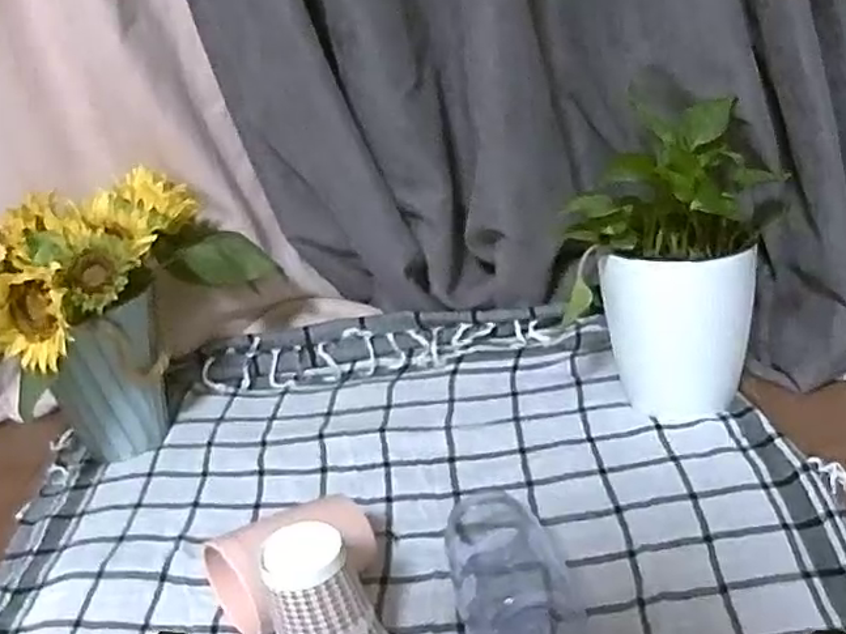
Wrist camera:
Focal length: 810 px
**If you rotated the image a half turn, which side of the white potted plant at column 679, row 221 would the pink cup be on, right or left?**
Right.

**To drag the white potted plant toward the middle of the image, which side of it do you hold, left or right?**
Left.

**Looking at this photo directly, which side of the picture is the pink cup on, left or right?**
Left.

